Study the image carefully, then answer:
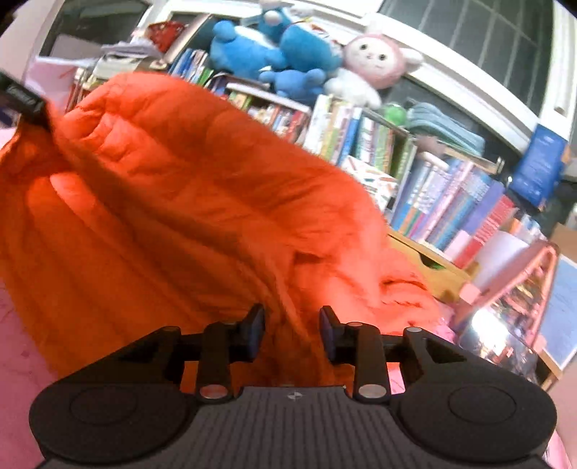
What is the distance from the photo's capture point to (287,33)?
0.46 m

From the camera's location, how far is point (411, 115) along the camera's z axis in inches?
21.66

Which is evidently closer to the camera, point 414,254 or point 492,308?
point 492,308

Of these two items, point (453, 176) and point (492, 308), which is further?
point (453, 176)

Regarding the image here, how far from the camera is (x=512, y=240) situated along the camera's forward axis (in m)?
0.44

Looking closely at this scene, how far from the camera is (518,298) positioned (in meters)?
0.34

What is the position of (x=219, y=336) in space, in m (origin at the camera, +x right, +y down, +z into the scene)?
(-0.026, 0.030, 0.086)

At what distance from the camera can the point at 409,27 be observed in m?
0.50

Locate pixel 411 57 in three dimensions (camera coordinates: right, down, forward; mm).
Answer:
(303, -493, 526)

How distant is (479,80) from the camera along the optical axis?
1.653ft

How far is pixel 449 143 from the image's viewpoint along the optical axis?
1.702 feet

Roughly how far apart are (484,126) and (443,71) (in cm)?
19.4

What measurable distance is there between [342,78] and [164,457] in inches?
27.00

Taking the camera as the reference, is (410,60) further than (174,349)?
Yes

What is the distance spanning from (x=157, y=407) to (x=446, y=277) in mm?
596

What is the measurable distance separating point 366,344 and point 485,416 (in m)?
0.05

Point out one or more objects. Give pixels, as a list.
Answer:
- jacket (180, 202)
- pink mirror (505, 307)

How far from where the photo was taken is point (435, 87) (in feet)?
1.86
